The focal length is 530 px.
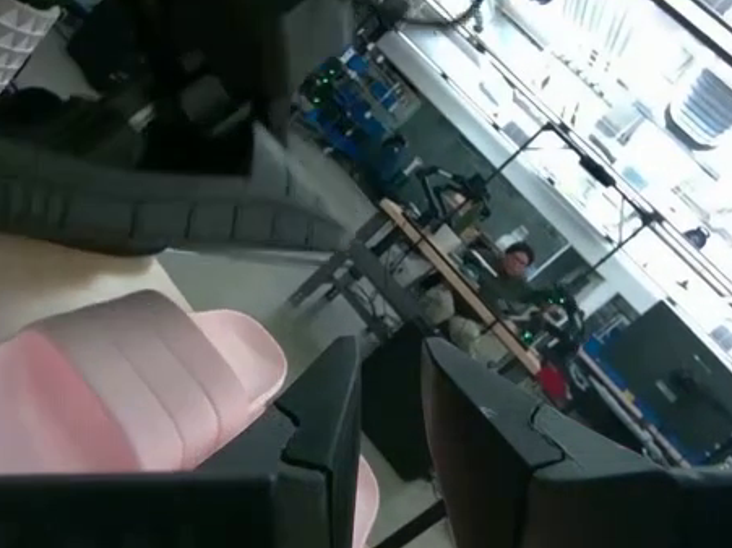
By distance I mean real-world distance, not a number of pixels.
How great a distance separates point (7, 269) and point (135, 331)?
0.110 meters

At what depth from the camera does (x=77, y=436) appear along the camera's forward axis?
0.715ft

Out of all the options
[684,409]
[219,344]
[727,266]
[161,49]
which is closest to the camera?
[161,49]

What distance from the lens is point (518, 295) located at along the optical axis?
322.3 cm

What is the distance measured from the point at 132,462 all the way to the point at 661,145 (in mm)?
4640

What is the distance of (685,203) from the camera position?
4.013 metres

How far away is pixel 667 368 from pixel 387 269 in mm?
1538

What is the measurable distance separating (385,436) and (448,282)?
3.047 feet

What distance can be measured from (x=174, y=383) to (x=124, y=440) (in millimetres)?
38

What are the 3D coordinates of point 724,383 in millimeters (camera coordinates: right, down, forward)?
(1753, 536, 2616)

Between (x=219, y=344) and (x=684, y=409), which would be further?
(x=684, y=409)

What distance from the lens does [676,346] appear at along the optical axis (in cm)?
268.1

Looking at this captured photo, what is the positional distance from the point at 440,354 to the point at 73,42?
12.094 ft

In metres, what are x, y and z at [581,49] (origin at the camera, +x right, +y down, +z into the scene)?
(1.735, -1.813, 4.249)

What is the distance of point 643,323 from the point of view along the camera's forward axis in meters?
2.741

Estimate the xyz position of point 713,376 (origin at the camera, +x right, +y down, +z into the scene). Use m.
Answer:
(1.707, 0.506, 2.629)

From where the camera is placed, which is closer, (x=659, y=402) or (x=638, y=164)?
(x=659, y=402)

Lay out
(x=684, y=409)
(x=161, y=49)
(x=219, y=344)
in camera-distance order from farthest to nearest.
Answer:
1. (x=684, y=409)
2. (x=219, y=344)
3. (x=161, y=49)

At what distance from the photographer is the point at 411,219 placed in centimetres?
313.6

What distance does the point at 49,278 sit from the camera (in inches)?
12.54

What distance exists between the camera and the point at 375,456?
8.567 ft

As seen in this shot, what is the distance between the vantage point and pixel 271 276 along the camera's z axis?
3.158 metres

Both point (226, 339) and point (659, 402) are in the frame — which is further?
point (659, 402)
